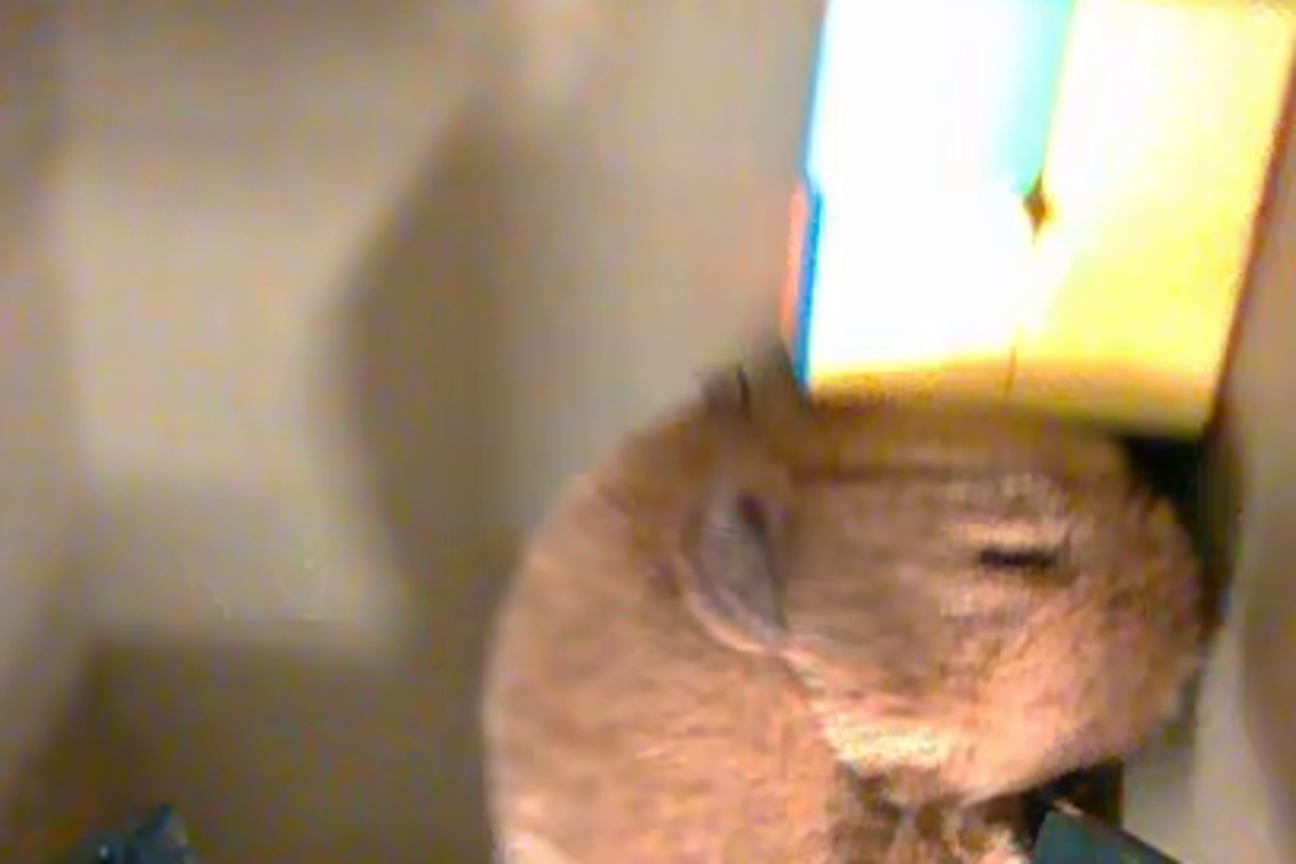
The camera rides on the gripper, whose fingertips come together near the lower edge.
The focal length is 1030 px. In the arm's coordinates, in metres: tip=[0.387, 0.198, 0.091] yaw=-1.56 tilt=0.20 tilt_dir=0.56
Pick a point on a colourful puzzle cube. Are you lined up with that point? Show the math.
Colourful puzzle cube: at (1049, 93)
Where the gripper would land: (651, 718)
Gap right in the picture ≈ 0.043 m
Gap up in the picture ≈ 0.072 m
Picture right, in the arm's axes = (cos(yaw), sin(yaw)) = (cos(-1.56), sin(-1.56)) = (0.011, -1.000)
Picture up, in the arm's axes = (-sin(yaw), cos(yaw)) = (1.000, 0.011)
Move = gap right * picture right + gap up * picture up = 0.043 * (0.011, -1.000) + 0.072 * (1.000, 0.011) = (0.072, -0.042) m
Goal = tip + move = (0.387, 0.198) + (0.072, -0.042) = (0.459, 0.156) m
Distance to move = sqrt(0.072^2 + (-0.042)^2) = 0.083 m
Lined up (within 0.02 m)? 0.083 >= 0.02, so no
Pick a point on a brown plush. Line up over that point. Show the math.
Brown plush: at (849, 617)
Where the gripper would land: (651, 718)
Gap right in the picture ≈ 0.022 m
Gap up in the picture ≈ 0.015 m
Picture right, in the arm's axes = (cos(yaw), sin(yaw)) = (cos(-1.56), sin(-1.56)) = (0.011, -1.000)
Picture up, in the arm's axes = (-sin(yaw), cos(yaw)) = (1.000, 0.011)
Move = gap right * picture right + gap up * picture up = 0.022 * (0.011, -1.000) + 0.015 * (1.000, 0.011) = (0.015, -0.022) m
Goal = tip + move = (0.387, 0.198) + (0.015, -0.022) = (0.402, 0.176) m
Distance to move = sqrt(0.015^2 + (-0.022)^2) = 0.027 m
Lined up already (within 0.02 m)? 0.027 >= 0.02, so no
